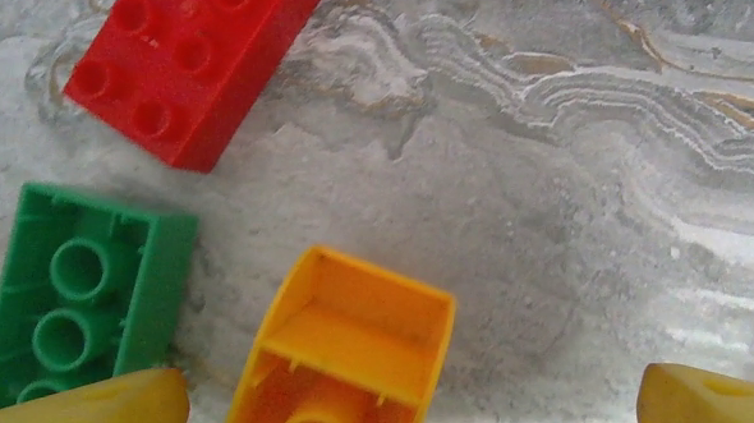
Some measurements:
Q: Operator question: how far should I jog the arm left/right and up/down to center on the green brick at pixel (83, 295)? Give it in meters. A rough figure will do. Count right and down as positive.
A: (-0.07, -0.01)
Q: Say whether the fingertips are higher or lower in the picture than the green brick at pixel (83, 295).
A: lower
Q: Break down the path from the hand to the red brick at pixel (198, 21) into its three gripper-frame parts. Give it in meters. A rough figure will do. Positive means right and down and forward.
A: (-0.05, -0.06, +0.05)
